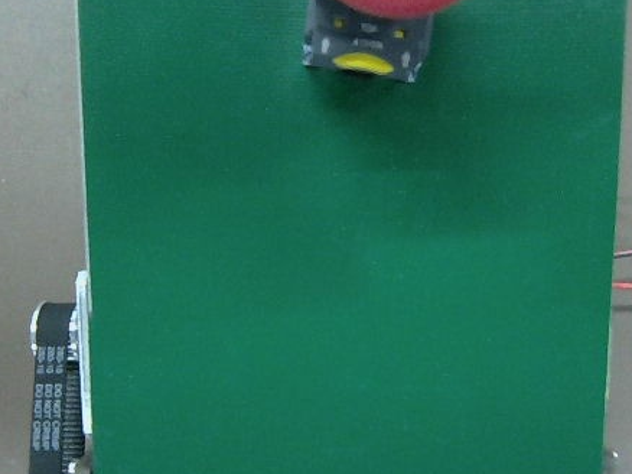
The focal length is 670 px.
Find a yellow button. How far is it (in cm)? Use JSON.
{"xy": [365, 62], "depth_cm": 16.4}
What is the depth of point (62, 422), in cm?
20.8
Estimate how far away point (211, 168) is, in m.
0.18
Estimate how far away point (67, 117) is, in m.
0.25
